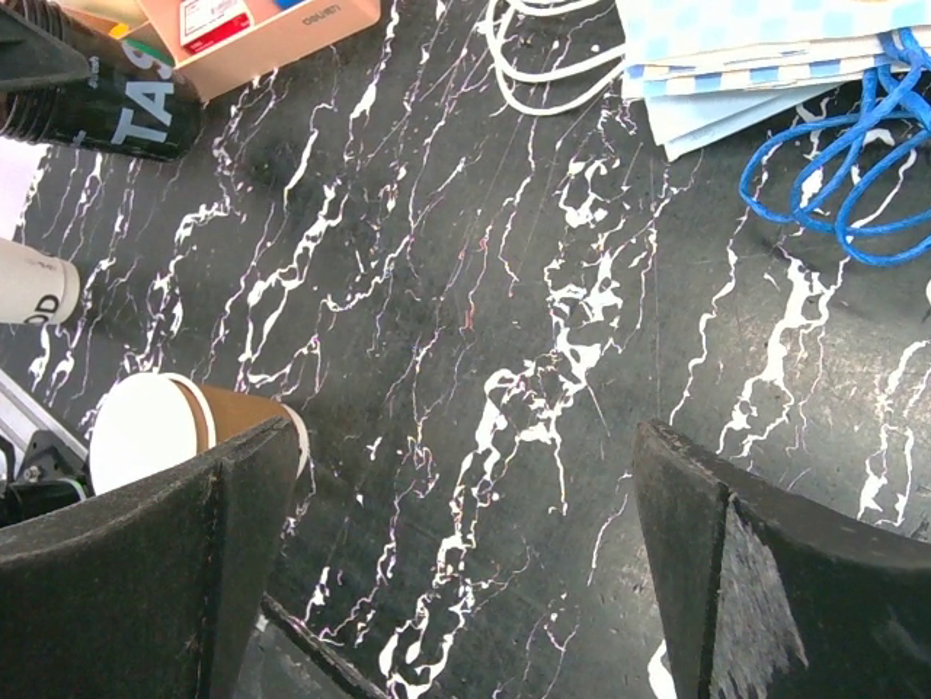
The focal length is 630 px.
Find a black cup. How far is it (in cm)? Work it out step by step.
Location: (130, 112)
Edge pixels: (86, 147), (112, 38)
Size in pixels = √((112 − 86)² + (147 − 38)²) = 112 px
True size ≈ 7.1 cm
Depth = focal length × true size / size in pixels = 630 × 7.1 / 112 = 39.9 cm
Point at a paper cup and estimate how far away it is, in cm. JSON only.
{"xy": [5, 284], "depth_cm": 51.8}
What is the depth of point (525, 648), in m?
0.353
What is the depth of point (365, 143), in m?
0.446
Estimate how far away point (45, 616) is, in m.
0.065
